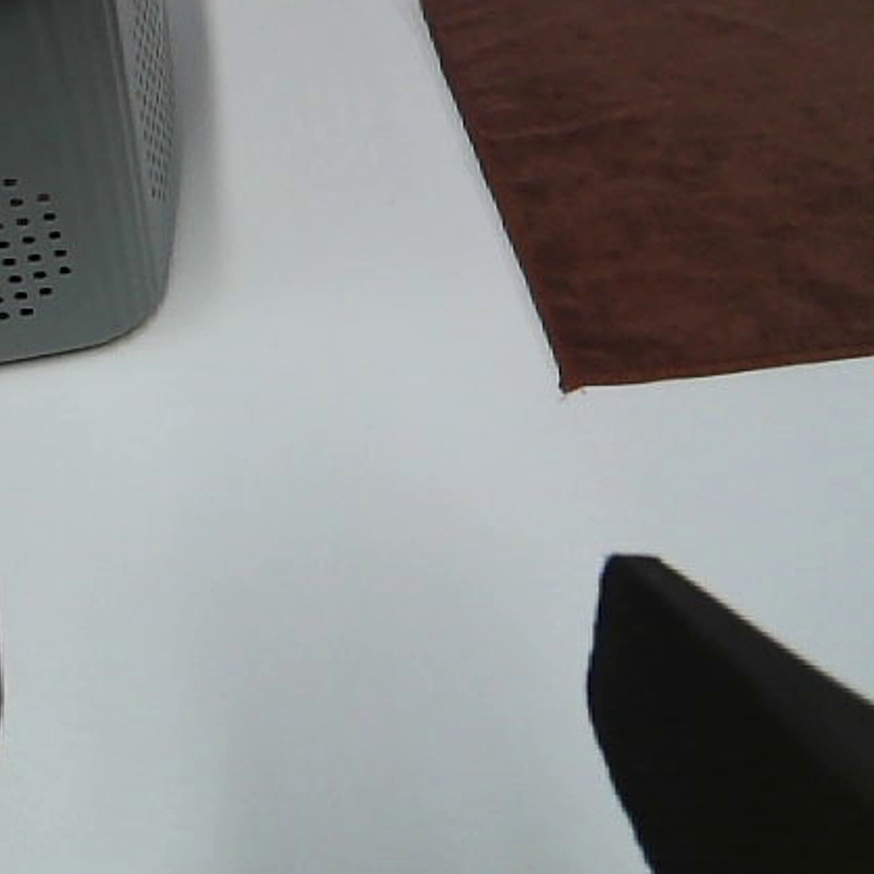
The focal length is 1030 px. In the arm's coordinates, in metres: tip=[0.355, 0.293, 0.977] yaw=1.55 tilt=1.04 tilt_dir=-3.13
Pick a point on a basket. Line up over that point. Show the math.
Basket: pixel (9, 240)
Where the gripper would land: below the image
Offset right in the image: about -0.115 m
Offset up in the image: about 0.246 m
Image right, in the arm's axes = (cos(yaw), sin(yaw)) = (cos(1.55), sin(1.55)) = (0.021, 1.000)
Image up, in the arm's axes = (-sin(yaw), cos(yaw)) = (-1.000, 0.021)
Move = offset right * image right + offset up * image up = -0.115 * (0.021, 1.000) + 0.246 * (-1.000, 0.021) = (-0.248, -0.110) m
Target = tip + move = (0.355, 0.293) + (-0.248, -0.110) = (0.107, 0.183) m
Length of the move = sqrt((-0.248)^2 + (-0.110)^2) = 0.271 m
Lined up before moving (within 0.02 m)? 0.271 >= 0.02, so no
